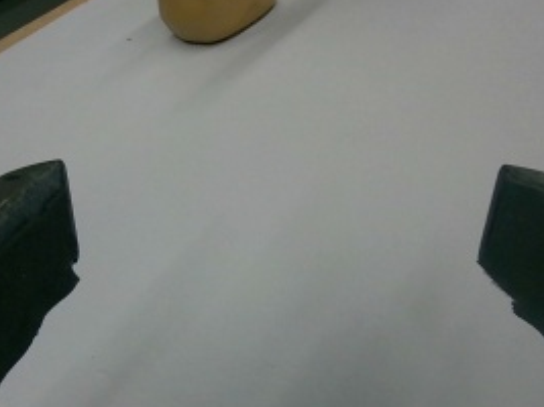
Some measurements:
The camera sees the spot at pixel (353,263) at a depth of 6.2 in.
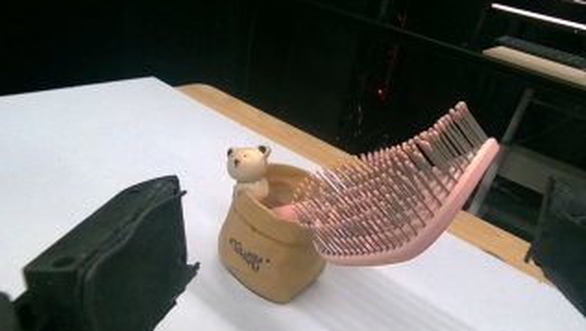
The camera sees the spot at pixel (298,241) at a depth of 10.5 in.
